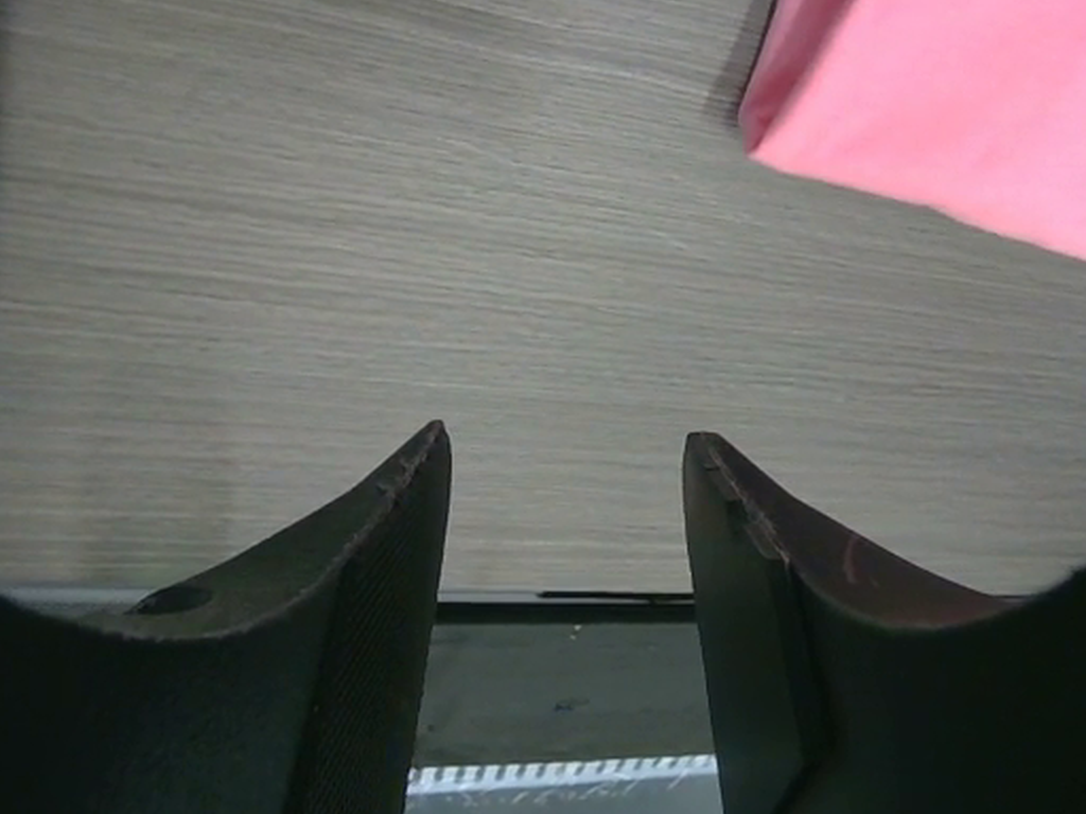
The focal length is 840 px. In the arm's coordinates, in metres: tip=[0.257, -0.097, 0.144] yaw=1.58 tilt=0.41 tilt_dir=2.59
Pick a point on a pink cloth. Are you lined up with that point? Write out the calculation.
Pink cloth: at (1017, 43)
Where the gripper would land: (480, 187)
Offset right in the image ≈ 0.168 m
Offset up in the image ≈ 0.040 m
Image right, in the arm's axes = (cos(yaw), sin(yaw)) = (cos(1.58), sin(1.58)) = (-0.009, 1.000)
Image up, in the arm's axes = (-sin(yaw), cos(yaw)) = (-1.000, -0.009)
Move = offset right · image right + offset up · image up = 0.168 · (-0.009, 1.000) + 0.040 · (-1.000, -0.009) = (-0.042, 0.168) m
Target = tip + move = (0.257, -0.097) + (-0.042, 0.168) = (0.215, 0.071) m
Length of the move = √((-0.042)² + 0.168²) = 0.173 m
Lined up (within 0.02 m)? 0.173 ≥ 0.02, so no
